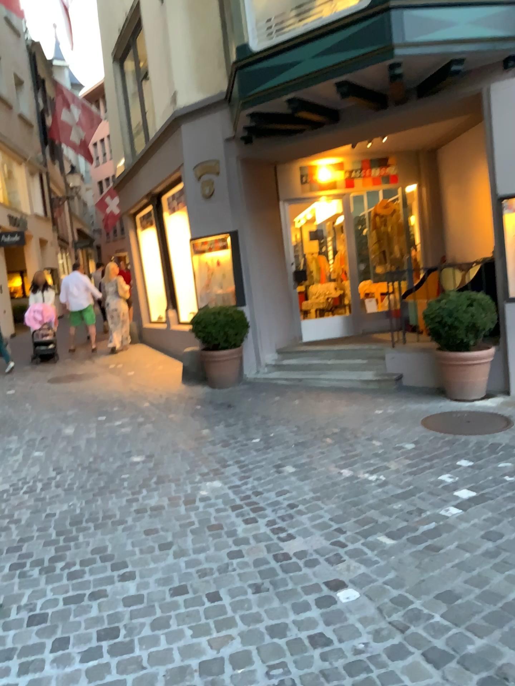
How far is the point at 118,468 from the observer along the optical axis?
4.39m

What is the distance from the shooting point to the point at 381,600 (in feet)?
7.80

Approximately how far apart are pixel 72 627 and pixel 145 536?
82 centimetres

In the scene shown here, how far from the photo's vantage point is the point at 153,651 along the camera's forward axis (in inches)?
85.5

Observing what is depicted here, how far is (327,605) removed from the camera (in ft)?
7.80

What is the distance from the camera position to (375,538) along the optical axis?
291 cm

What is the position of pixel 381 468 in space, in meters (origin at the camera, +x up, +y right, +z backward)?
(-0.91, 0.85, -3.91)

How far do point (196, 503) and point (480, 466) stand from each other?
74.6 inches

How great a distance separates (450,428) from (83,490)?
9.56 ft

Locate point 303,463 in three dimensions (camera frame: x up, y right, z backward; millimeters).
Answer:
(-933, 340, -4160)

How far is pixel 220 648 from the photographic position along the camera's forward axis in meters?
2.16

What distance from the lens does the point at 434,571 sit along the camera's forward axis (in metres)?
2.56

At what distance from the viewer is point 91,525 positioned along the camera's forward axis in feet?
11.0

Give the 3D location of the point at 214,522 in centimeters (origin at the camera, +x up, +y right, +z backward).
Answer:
(-107, -24, -327)

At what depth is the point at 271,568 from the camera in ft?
8.90
